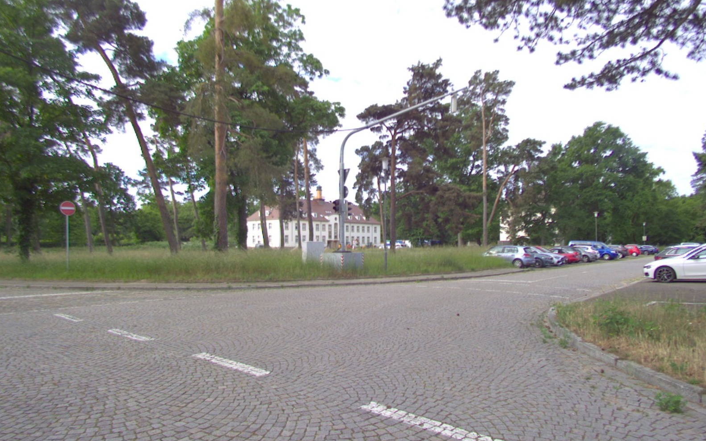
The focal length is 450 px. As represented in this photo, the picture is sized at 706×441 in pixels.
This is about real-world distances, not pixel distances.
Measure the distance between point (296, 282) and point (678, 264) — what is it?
1513 cm

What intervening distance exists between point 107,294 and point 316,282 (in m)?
7.75

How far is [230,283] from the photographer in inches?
703

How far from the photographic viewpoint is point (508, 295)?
13719 millimetres

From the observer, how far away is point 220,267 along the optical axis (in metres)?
18.9

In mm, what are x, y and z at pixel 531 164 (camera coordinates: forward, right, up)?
(74695, 29821, 9040)

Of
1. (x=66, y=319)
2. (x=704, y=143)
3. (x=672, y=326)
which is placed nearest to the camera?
(x=672, y=326)

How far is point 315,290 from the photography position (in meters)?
16.4

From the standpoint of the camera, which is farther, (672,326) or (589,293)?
(589,293)

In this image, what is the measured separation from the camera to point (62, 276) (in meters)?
18.8

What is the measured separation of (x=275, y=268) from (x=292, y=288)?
2.26 meters

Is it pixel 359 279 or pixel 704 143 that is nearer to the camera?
pixel 359 279

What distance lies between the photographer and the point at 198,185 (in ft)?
97.2

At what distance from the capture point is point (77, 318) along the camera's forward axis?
9.55 metres

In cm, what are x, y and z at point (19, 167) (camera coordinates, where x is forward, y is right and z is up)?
(2251, -1682, 261)

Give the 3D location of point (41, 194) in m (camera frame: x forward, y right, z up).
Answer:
(22.54, -15.74, 1.28)

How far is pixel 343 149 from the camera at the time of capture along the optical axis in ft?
68.1

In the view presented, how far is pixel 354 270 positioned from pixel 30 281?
1392cm

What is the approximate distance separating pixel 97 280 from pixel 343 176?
37.1 feet

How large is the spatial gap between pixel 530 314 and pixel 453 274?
503 inches

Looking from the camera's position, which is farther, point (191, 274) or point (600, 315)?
point (191, 274)

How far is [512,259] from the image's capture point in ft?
95.0

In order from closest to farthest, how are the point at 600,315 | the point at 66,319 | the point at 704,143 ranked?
the point at 600,315, the point at 66,319, the point at 704,143
